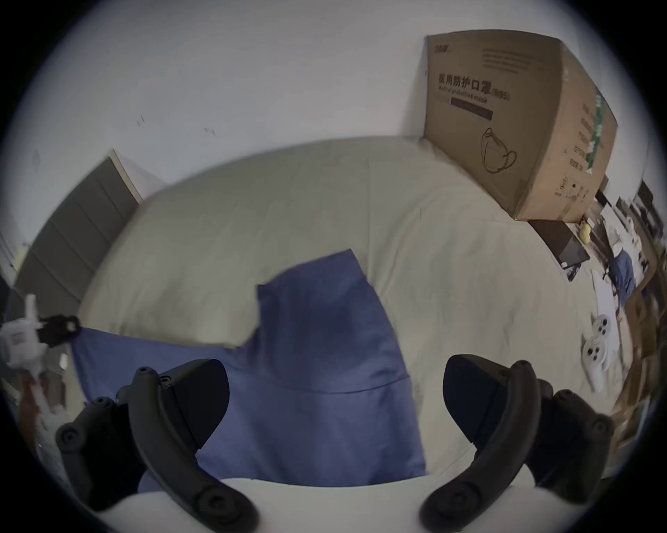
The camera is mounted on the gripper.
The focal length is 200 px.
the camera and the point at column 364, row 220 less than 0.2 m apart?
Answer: Nope.
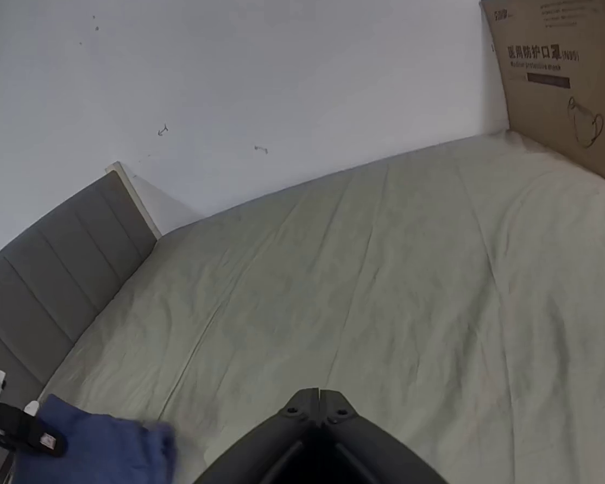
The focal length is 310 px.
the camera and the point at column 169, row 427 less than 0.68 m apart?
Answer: Yep.
